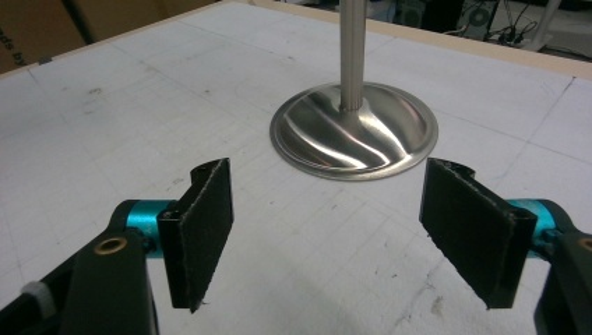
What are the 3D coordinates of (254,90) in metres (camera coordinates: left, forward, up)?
(0.045, 0.344, 0.089)

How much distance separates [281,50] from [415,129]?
0.244 meters

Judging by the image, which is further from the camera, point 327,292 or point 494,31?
point 494,31

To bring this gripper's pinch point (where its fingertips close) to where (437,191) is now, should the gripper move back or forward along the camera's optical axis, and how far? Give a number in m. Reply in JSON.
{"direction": "back", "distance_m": 0.018}

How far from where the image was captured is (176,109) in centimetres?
33.1

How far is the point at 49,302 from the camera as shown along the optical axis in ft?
0.199

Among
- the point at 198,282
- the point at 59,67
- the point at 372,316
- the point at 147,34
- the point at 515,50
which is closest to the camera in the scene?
the point at 198,282

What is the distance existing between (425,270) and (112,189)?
0.783 ft

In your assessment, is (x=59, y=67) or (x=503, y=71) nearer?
(x=503, y=71)

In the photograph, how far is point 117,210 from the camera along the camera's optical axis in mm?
79

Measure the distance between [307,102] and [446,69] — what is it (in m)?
0.162

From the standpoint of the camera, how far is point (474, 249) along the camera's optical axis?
78mm

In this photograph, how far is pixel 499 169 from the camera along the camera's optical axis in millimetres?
214

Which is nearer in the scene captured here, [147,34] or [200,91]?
[200,91]

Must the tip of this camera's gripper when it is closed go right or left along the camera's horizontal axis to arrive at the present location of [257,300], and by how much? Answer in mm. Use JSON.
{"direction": "left", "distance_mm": 29}

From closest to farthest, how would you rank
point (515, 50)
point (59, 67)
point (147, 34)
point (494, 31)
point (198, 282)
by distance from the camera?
point (198, 282)
point (515, 50)
point (59, 67)
point (147, 34)
point (494, 31)

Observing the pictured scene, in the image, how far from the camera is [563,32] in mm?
1698

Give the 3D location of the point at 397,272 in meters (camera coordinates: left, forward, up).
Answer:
(-0.057, 0.167, -0.058)

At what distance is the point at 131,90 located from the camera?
1.249 feet

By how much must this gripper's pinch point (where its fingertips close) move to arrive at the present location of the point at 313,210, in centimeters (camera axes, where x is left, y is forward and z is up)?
(-0.4, 9.5, -2.0)

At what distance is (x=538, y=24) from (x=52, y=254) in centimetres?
207.9

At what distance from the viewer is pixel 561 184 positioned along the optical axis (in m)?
0.197

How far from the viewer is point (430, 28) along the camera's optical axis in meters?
1.477

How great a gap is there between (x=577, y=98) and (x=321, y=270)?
0.276m

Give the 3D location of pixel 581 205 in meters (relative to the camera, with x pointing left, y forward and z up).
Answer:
(-0.175, 0.184, -0.023)

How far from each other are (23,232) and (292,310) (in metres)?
0.211

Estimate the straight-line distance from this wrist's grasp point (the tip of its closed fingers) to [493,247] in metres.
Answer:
0.057
